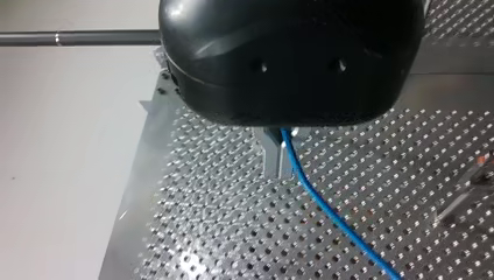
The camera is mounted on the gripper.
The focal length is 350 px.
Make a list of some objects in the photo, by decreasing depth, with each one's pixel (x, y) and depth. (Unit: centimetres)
1. dark gray pipe: [85, 37]; 70.4 cm
2. perforated metal sheet: [446, 19]; 55.3 cm
3. perforated metal sheet: [213, 215]; 46.3 cm

